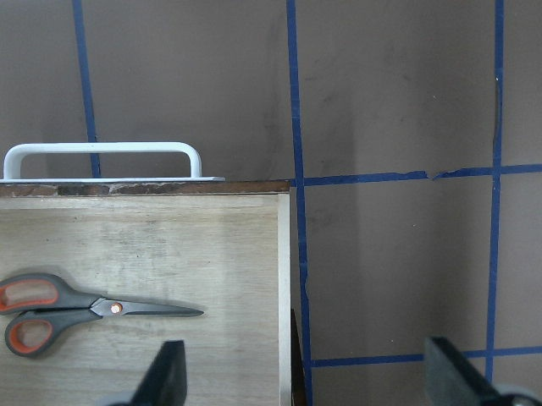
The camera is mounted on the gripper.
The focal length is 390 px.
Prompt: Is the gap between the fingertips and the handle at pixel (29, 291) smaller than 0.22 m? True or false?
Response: False.

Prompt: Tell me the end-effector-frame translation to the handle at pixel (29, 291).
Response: Left 0.239 m, down 0.042 m, forward 0.201 m.

